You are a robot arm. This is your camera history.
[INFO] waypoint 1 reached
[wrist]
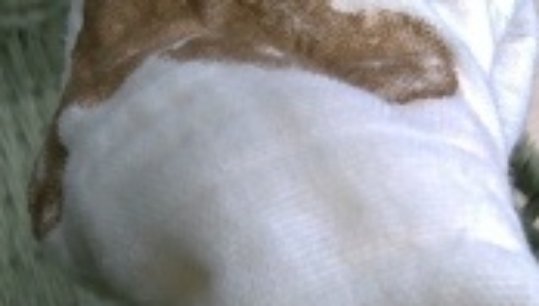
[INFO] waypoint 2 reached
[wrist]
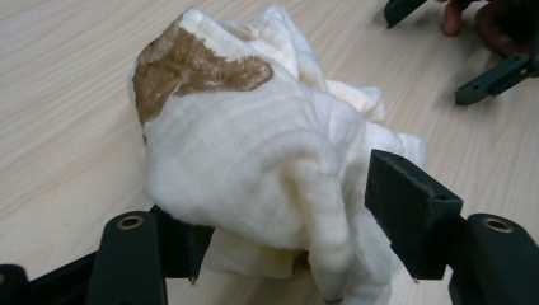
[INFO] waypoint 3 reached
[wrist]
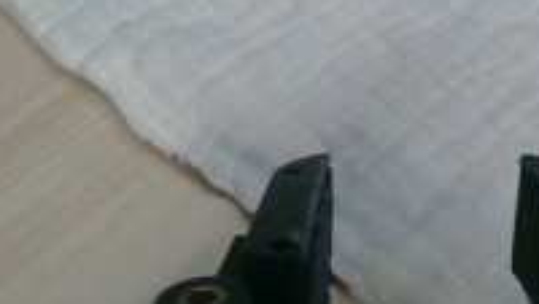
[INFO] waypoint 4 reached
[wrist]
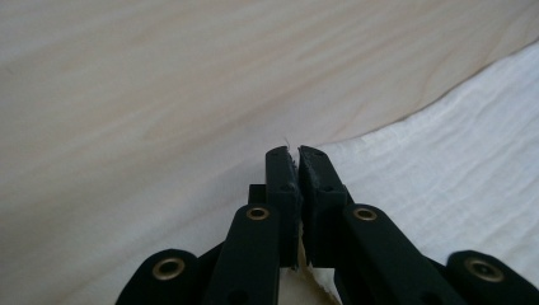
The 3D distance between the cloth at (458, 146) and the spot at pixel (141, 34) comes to 7.7 in.
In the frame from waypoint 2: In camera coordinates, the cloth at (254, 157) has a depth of 2.9 in.
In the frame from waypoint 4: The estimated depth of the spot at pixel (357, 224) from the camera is 2.7 in.
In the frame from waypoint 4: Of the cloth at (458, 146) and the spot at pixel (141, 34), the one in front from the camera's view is the cloth at (458, 146).
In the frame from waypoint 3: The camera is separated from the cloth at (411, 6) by 7.3 in.
